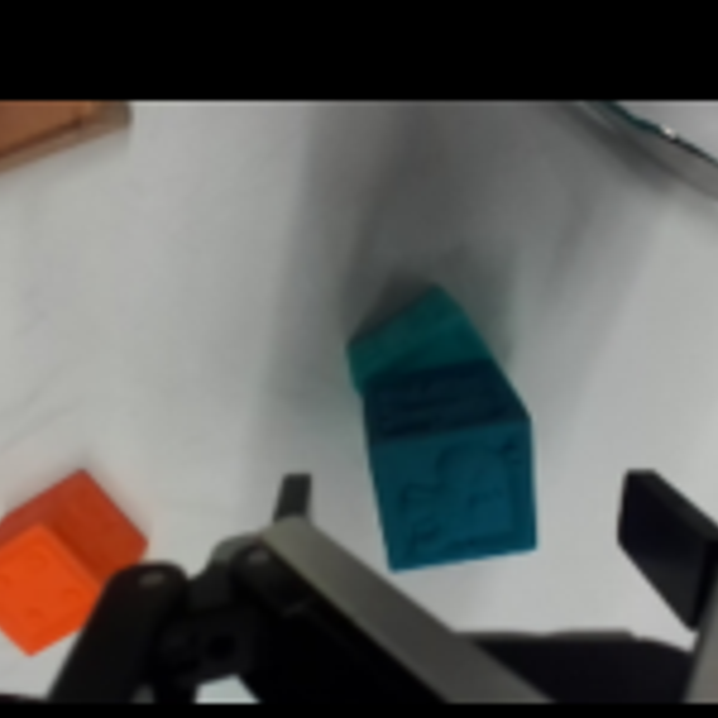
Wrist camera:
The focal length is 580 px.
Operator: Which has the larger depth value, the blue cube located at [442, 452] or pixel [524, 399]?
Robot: Pixel [524, 399]
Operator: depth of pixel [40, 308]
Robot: 10.8 inches
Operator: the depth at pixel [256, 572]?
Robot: 4.0 inches
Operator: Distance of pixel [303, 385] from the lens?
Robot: 11.4 inches
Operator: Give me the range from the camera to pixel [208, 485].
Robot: 11.9 inches
